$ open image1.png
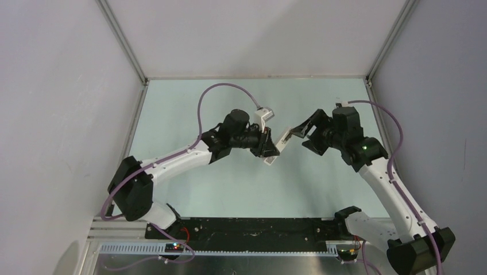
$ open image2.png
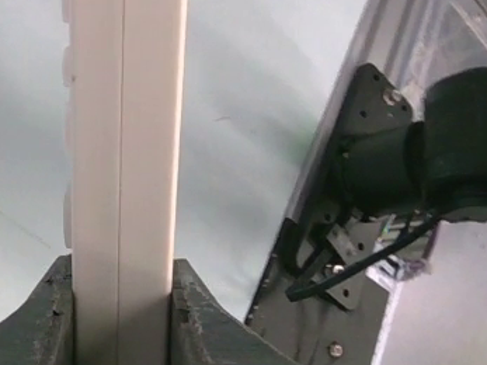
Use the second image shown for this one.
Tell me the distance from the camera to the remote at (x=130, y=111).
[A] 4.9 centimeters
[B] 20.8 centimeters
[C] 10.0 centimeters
C
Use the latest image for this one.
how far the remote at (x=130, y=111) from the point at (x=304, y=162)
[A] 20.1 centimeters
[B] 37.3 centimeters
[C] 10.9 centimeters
B
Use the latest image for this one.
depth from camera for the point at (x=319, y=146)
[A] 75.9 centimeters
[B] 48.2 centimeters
B
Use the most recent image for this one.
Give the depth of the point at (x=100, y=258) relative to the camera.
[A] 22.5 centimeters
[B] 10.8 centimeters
B
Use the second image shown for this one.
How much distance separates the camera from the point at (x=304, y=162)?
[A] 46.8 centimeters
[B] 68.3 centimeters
A
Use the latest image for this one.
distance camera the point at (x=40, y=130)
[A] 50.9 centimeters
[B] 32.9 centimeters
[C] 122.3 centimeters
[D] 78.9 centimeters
B
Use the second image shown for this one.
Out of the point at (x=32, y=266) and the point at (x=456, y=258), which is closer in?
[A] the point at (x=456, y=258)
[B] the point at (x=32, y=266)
B
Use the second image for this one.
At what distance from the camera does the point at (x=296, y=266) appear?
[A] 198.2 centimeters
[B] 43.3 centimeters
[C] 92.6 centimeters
B
